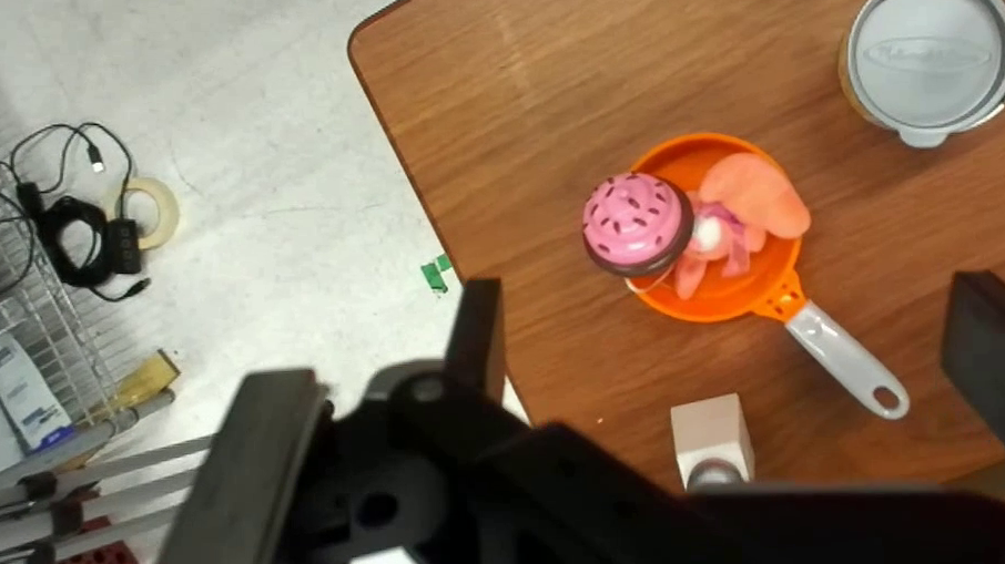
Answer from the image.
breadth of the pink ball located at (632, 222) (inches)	1.9
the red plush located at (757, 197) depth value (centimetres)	35.8
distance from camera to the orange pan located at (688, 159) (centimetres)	39.3
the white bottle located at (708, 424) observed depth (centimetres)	38.4
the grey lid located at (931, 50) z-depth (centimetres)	33.1
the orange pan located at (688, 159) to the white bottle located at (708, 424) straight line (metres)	0.127
